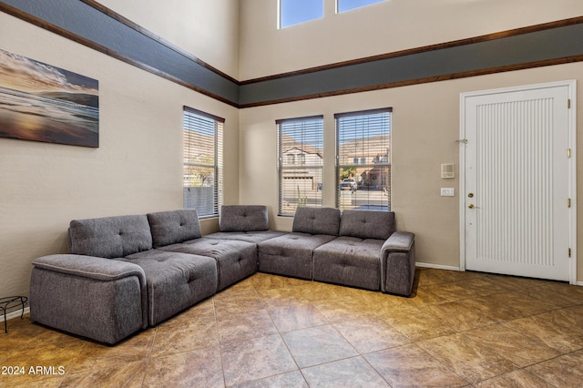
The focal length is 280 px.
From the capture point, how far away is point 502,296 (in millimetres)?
2887

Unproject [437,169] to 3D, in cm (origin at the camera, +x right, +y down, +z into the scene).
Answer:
(203, -33, 383)

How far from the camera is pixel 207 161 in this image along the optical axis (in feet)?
14.9

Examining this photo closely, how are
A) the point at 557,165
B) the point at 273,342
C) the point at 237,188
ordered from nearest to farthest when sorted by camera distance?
1. the point at 273,342
2. the point at 557,165
3. the point at 237,188

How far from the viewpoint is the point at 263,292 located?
3035 mm

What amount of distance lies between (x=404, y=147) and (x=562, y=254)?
2232 mm

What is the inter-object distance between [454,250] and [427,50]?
2.80 m

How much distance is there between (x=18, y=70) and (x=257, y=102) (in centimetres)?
323

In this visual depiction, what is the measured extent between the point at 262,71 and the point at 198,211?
275 centimetres

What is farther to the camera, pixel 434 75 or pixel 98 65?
pixel 434 75

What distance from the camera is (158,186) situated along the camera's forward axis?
365 cm

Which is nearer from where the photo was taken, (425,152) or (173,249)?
(173,249)

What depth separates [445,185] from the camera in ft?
12.5

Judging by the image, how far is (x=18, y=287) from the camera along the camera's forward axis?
2430mm

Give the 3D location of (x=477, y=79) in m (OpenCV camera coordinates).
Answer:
(2.45, -1.50, 3.63)

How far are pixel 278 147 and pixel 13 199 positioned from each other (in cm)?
345

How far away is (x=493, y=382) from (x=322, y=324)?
1.16 metres

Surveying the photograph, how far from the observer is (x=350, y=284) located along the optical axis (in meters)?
3.17

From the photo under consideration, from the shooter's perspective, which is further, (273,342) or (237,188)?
(237,188)

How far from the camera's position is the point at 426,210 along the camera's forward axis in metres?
3.90

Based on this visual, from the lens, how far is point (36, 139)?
8.13ft

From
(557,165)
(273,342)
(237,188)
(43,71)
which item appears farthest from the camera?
(237,188)

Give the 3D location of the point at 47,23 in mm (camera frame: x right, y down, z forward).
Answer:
(-2245, -1574, 2549)
